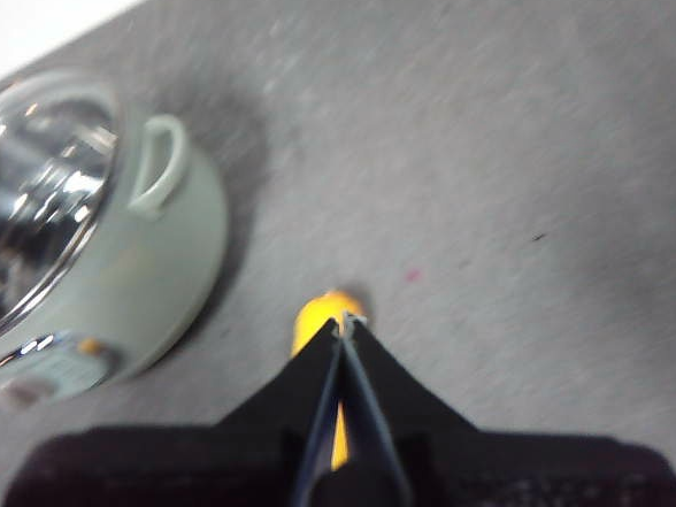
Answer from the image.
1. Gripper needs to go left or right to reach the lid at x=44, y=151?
left
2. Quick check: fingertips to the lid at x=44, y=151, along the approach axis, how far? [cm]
33.2
